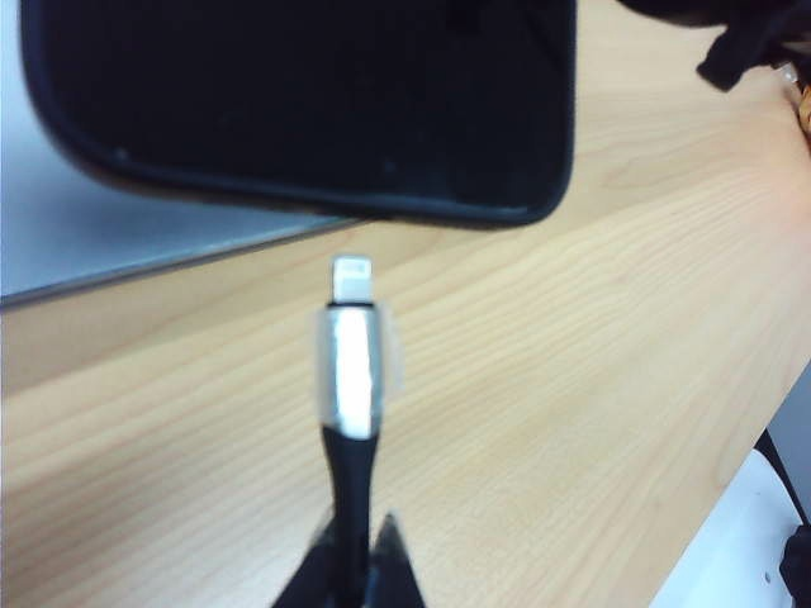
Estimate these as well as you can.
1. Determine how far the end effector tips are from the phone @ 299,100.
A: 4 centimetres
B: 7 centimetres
B
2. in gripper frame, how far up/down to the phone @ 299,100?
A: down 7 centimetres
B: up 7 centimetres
B
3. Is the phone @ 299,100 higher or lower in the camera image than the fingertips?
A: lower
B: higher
B
